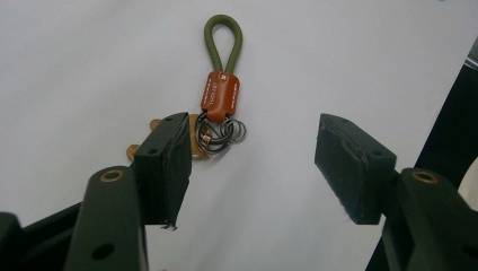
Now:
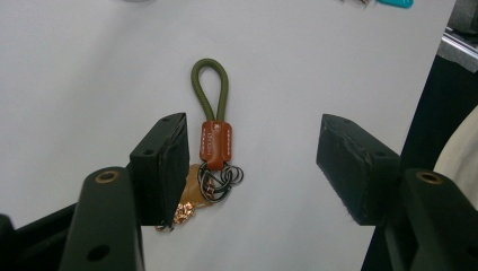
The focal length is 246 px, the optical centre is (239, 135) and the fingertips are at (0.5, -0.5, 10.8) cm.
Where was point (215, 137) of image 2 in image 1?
[220, 88]
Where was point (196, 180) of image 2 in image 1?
[194, 129]
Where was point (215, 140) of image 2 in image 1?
[220, 91]
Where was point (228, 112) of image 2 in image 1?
[238, 66]
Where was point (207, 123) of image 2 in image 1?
[215, 73]
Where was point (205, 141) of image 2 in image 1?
[209, 91]
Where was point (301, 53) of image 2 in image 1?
[323, 25]
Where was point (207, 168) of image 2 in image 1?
[207, 118]
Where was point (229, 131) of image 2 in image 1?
[236, 85]
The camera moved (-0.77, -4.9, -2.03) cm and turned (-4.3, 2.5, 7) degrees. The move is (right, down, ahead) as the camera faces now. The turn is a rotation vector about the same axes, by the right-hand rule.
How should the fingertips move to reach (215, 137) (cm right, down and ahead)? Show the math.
In image 1: (220, 88)
Lens distortion: small
Corrected for the turn = (220, 88) rotated by (4.3, -2.5, -7) degrees = (202, 72)
Parallax in y = 72 - 137 = -65 px
Pixels from centre = 72 - 135 = -63 px
Depth = (focal length * move down - pixels from centre * move ahead) / parallax = (246 * (-4.9) - (-63) * (-2.03)) / (-65) = (-1205.4 - 127.89) / (-65) = -1333.29 / (-65) = 20.5 cm
Right of the camera = (x - centre x) * depth / focal length = (215 - 239) * 20.5 / 246 = -2.0 cm
Down from the camera = (y - centre y) * depth / focal length = (137 - 135) * 20.5 / 246 = 0.2 cm
Offset = (right, down, depth) - fingertips = (-2.0, 0.2, 20.5) - (0.5, -0.5, 10.8) = (-2.5, 0.7, 9.7) cm
Between the fingers? no
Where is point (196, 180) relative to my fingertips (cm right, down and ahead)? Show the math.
In image 1: (194, 129)
Lens distortion: small
Corrected for the turn = (194, 129) rotated by (4.3, -2.5, -7) degrees = (181, 117)
Parallax in y = 117 - 180 = -63 px
Pixels from centre = 117 - 135 = -18 px
Depth = (focal length * move down - pixels from centre * move ahead) / parallax = (246 * (-4.9) - (-18) * (-2.03)) / (-63) = (-1205.4 - 36.54) / (-63) = -1241.94 / (-63) = 19.7 cm
Right of the camera = (x - centre x) * depth / focal length = (196 - 239) * 19.7 / 246 = -3.4 cm
Down from the camera = (y - centre y) * depth / focal length = (180 - 135) * 19.7 / 246 = 3.6 cm
Offset = (right, down, depth) - fingertips = (-3.4, 3.6, 19.7) - (0.5, -0.5, 10.8) = (-3.9, 4.1, 8.9) cm
Between the fingers? no
